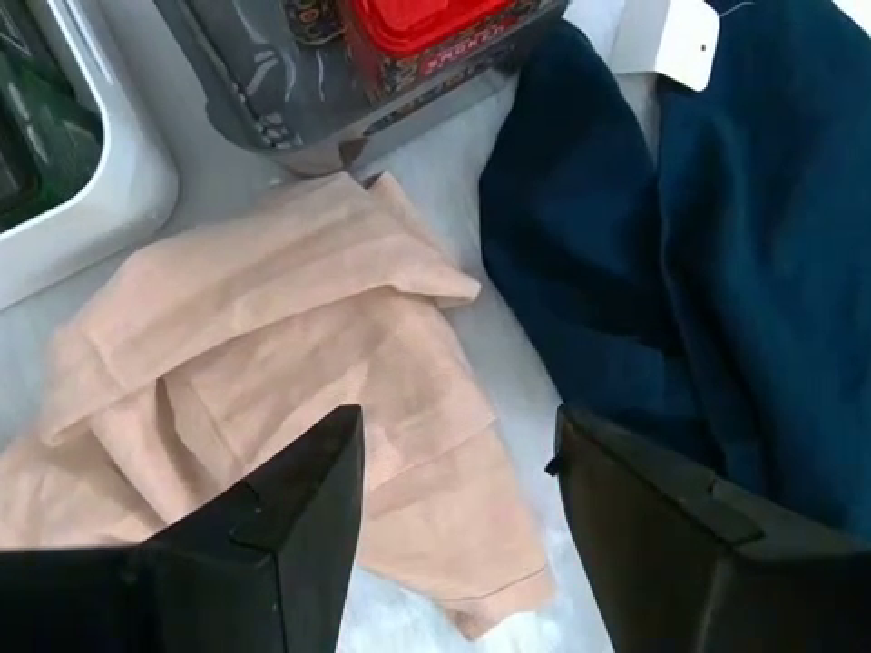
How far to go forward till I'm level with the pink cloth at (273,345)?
117 mm
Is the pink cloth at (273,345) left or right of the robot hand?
Left
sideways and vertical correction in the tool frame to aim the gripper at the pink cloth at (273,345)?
Left: 63 mm, down: 31 mm
